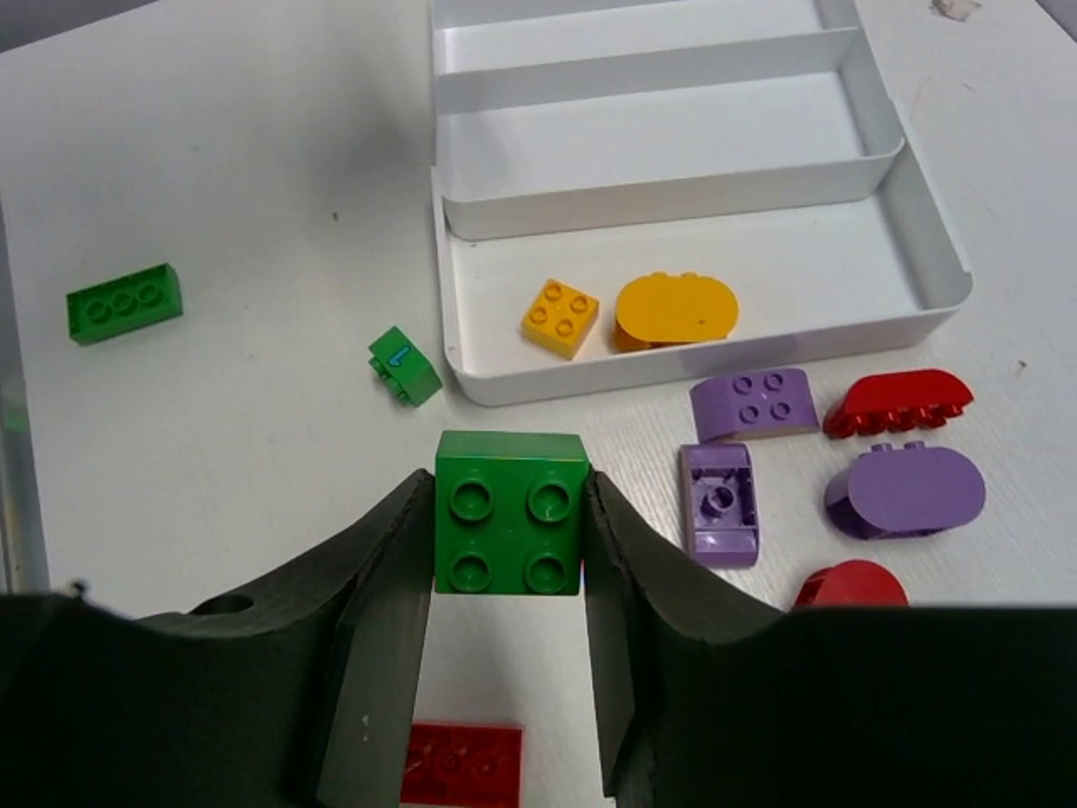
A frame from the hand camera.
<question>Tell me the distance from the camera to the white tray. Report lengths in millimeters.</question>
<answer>Around 425mm.</answer>
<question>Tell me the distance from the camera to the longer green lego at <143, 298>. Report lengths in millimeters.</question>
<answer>Around 397mm.</answer>
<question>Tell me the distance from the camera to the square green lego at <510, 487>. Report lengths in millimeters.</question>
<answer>Around 136mm.</answer>
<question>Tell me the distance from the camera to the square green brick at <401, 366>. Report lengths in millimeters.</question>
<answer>Around 344mm.</answer>
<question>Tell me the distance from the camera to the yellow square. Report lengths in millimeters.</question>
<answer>Around 353mm.</answer>
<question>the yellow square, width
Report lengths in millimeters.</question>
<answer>My estimate is 33mm.</answer>
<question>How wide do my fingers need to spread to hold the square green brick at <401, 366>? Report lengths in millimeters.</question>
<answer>Close to 25mm.</answer>
